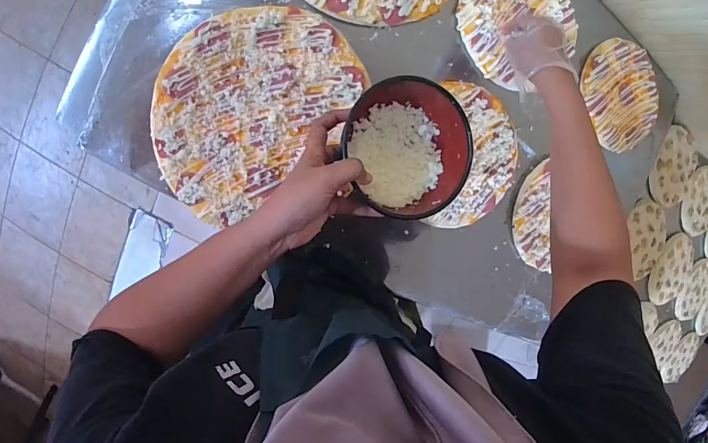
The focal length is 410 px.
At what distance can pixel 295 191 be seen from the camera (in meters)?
0.35

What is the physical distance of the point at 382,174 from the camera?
1.429 ft

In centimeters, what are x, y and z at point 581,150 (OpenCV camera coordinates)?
(23.7, -7.3, 37.7)

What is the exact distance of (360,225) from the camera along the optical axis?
0.58 metres

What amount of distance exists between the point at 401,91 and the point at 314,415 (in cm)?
35.4

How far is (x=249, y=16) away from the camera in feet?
1.43

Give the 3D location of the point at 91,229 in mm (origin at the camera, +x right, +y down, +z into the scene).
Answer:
(-900, 40, 1185)

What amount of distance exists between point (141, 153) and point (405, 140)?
0.33 m

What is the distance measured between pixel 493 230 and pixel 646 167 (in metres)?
0.35

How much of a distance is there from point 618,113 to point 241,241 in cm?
62.6

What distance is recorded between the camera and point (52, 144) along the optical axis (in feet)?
3.54

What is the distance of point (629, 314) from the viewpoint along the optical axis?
289 mm

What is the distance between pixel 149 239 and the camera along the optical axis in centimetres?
121.7

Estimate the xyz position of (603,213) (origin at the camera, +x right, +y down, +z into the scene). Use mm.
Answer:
(250, -5, 357)

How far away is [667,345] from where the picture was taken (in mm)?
913

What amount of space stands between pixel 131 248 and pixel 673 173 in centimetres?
156.8

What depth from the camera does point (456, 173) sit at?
17.12 inches
